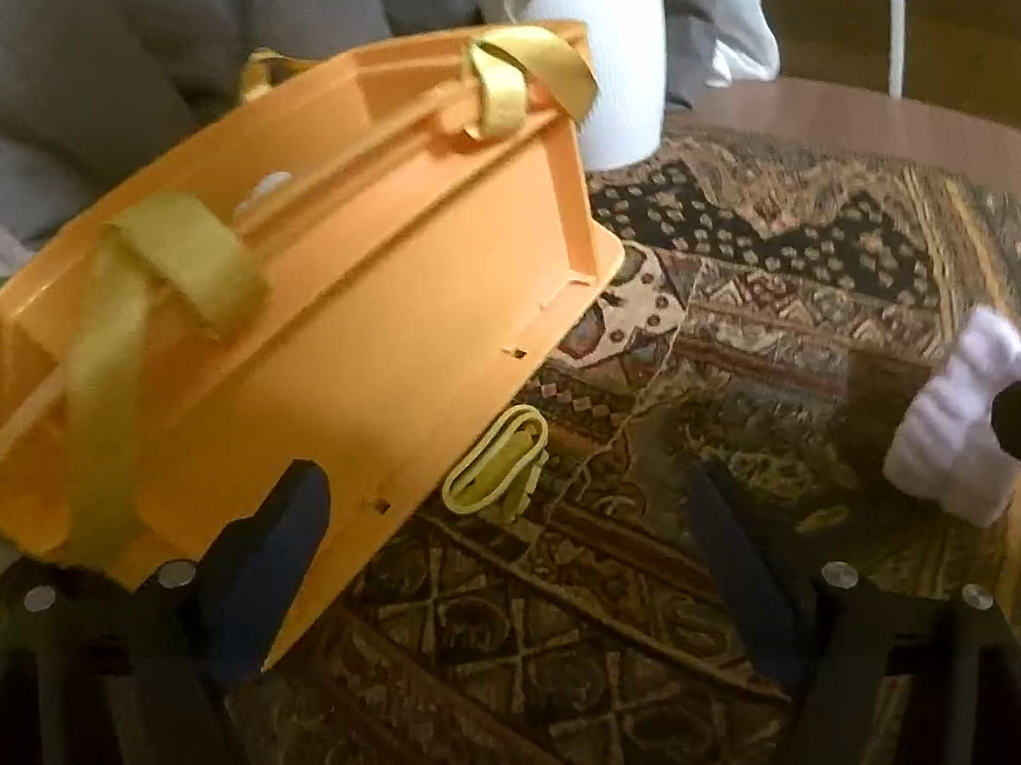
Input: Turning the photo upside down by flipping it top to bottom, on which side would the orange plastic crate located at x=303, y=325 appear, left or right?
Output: Left
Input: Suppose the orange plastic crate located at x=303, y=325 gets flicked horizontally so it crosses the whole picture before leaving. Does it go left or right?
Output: Right
